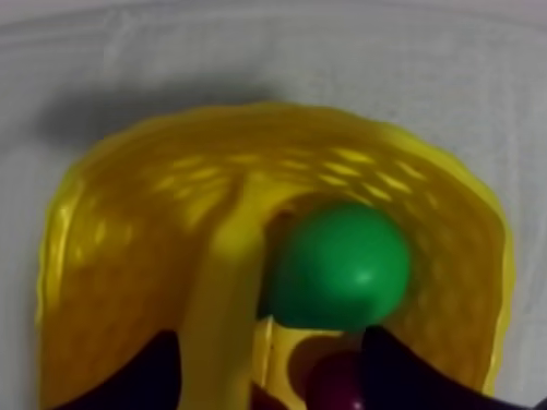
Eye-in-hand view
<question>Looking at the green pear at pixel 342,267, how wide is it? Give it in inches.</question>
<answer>About 2.8in across.</answer>
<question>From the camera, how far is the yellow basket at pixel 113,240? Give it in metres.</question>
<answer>The camera is 0.204m from the yellow basket at pixel 113,240.</answer>
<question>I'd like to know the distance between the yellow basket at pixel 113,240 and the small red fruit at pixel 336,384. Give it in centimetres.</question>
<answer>They're about 14.3cm apart.</answer>
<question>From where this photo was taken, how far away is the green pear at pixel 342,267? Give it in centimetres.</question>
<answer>Somewhere near 20.4cm.</answer>
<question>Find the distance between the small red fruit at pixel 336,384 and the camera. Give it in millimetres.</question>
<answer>The small red fruit at pixel 336,384 sits about 218mm away.</answer>
